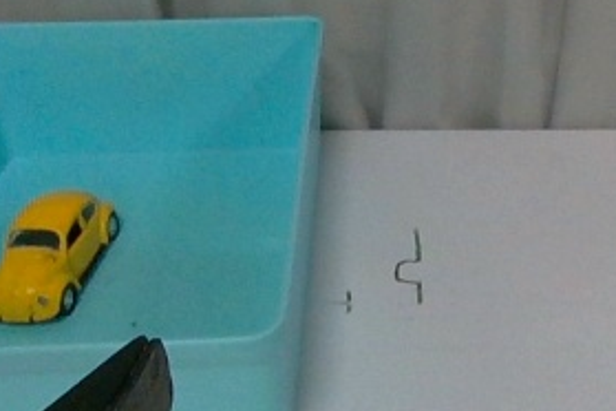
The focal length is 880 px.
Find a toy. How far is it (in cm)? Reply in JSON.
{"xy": [62, 233], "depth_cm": 47.2}
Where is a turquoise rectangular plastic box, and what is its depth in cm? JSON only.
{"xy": [215, 169], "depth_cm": 61.2}
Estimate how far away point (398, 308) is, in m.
0.499
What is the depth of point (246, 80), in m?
0.591
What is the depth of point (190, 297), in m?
0.496
